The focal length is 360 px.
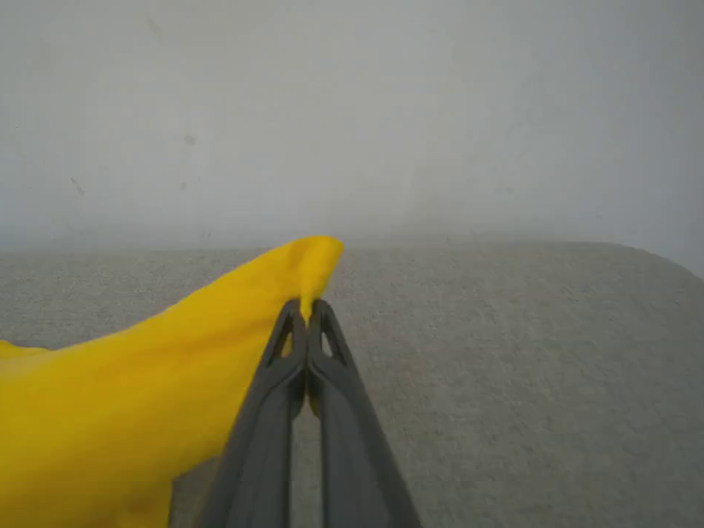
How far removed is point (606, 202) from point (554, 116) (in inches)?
4.95

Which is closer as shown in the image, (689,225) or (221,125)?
(221,125)

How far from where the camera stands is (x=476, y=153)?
13.36 inches

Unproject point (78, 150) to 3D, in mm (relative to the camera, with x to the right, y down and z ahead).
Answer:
(-244, -102, 292)

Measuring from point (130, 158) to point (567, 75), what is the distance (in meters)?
0.373

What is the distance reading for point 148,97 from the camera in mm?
271

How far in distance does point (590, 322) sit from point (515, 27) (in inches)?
8.78

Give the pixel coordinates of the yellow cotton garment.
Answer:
(60,397)

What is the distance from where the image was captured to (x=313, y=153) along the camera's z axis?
0.321 metres

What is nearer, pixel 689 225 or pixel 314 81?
pixel 314 81

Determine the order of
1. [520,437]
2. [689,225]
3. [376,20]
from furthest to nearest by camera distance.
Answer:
[689,225]
[376,20]
[520,437]

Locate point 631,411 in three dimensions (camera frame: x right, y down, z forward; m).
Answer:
(0.162, 0.086, 0.227)

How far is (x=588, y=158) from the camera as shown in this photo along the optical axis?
356 millimetres

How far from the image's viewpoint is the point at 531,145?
34.1 centimetres

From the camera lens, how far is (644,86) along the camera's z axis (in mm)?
313

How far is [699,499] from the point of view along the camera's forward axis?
0.190 meters

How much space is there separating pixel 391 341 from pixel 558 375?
0.104 m

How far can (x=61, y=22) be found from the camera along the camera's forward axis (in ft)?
0.751
